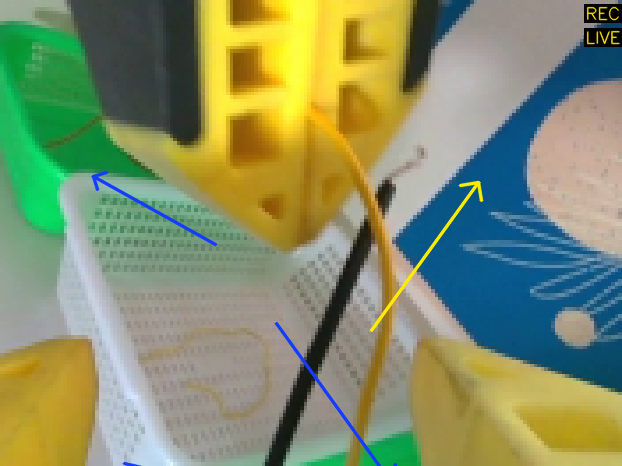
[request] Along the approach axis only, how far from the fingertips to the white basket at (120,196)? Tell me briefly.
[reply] 0.378 meters.
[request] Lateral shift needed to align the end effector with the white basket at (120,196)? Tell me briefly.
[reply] Around 0.114 meters to the left.
